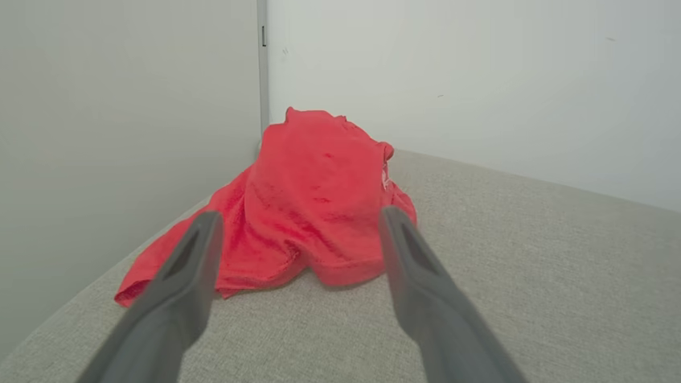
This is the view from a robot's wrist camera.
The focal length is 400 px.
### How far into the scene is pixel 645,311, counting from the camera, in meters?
That's 0.283 meters.

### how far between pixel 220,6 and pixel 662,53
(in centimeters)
About 63.7 centimeters.

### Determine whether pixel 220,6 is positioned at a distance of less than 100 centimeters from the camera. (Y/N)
Y

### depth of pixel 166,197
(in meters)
Approximately 0.610 meters.

